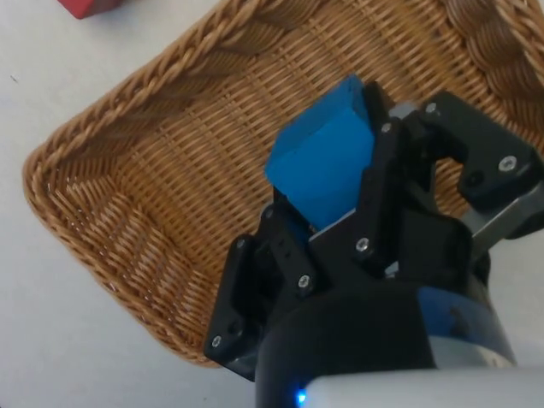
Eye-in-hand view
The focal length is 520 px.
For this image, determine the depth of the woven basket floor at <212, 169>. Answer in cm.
35.7 centimetres
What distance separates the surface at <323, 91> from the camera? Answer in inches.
12.6 inches
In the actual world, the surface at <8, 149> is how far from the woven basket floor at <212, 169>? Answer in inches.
6.2 inches
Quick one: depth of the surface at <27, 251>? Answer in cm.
43.3 centimetres
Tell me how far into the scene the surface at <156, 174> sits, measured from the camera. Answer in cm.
36.5 centimetres
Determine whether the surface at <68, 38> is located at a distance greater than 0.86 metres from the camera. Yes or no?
no
